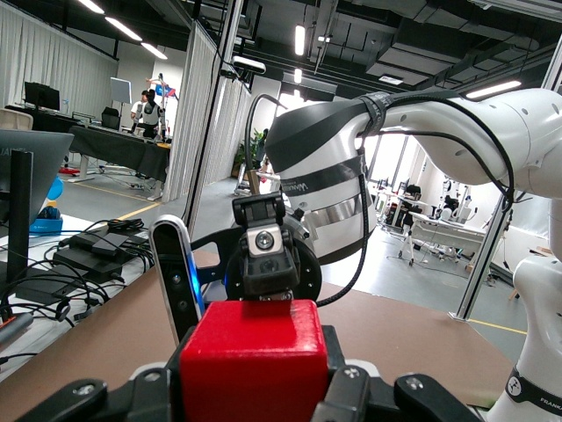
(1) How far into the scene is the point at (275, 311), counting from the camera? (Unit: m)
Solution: About 0.143 m.
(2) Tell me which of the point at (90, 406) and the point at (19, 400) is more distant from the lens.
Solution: The point at (19, 400).
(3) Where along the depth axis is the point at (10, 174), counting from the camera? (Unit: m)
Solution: About 0.868 m.
